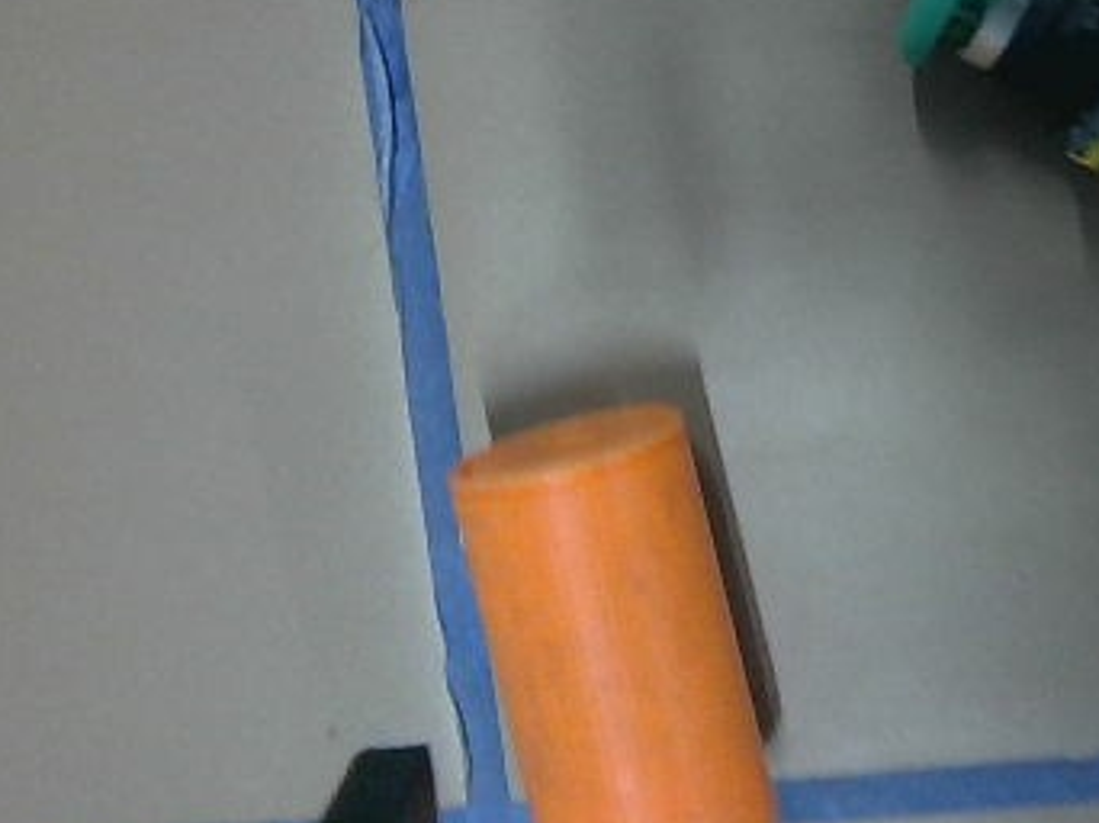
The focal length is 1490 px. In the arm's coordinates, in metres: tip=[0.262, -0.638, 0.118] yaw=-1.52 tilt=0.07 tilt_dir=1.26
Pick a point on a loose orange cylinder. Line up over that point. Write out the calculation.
Loose orange cylinder: at (612, 654)
Where the gripper would land: (874, 480)
Error right in the image ≈ -0.047 m
Error up in the image ≈ -0.026 m
Image right, in the arm's axes = (cos(yaw), sin(yaw)) = (cos(-1.52), sin(-1.52)) = (0.051, -0.999)
Image up, in the arm's axes = (-sin(yaw), cos(yaw)) = (0.999, 0.051)
Move = error right · image right + error up · image up = -0.047 · (0.051, -0.999) + (-0.026) · (0.999, 0.051) = (-0.028, 0.046) m
Goal = tip + move = (0.262, -0.638) + (-0.028, 0.046) = (0.234, -0.592) m
Distance to move = √((-0.028)² + 0.046²) = 0.054 m
Lined up already (within 0.02 m)? 0.054 ≥ 0.02, so no
